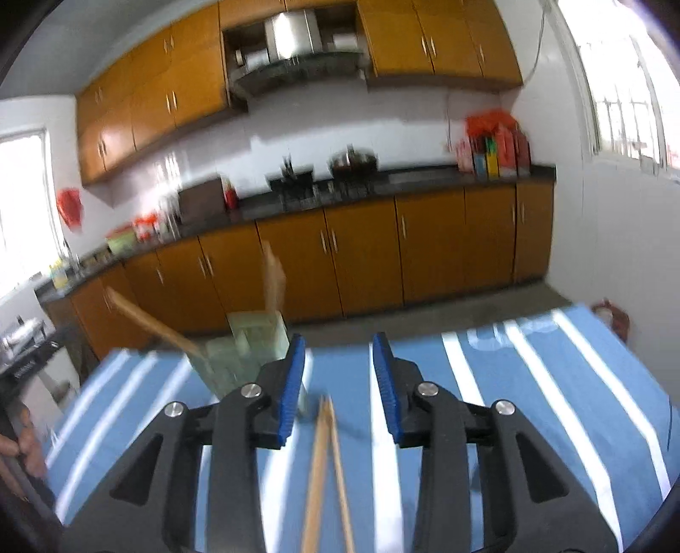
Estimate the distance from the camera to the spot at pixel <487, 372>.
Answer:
0.34m.
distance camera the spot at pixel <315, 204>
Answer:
1.31m.
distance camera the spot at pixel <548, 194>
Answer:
1.24m.
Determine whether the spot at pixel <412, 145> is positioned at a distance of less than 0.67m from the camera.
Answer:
No.
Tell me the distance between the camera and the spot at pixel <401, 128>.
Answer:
1.62m.
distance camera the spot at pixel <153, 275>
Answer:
1.45m.
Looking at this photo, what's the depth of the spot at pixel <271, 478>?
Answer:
0.24m.
